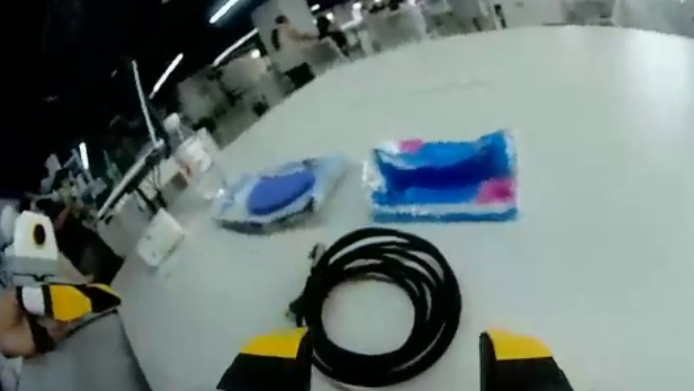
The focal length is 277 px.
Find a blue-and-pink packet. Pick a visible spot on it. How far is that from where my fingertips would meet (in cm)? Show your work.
Where the fingertips would meet: pixel (412, 315), depth ≈ 12.8 cm
Blue-and-pink packet: pixel (448, 177), depth ≈ 23.4 cm
Ahead = object depth − fingertip depth = 23.4 − 12.8 = 10.6 cm
Right of the fingertips ≈ 3.9 cm
Down from the fingertips ≈ -7.6 cm
Straight-line distance = √(ahead² + right² + down²) = √(10.6² + 3.9² + (-7.6)²) = 13.6 cm
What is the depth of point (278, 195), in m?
0.321
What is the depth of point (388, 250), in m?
0.194
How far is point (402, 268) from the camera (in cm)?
18.2
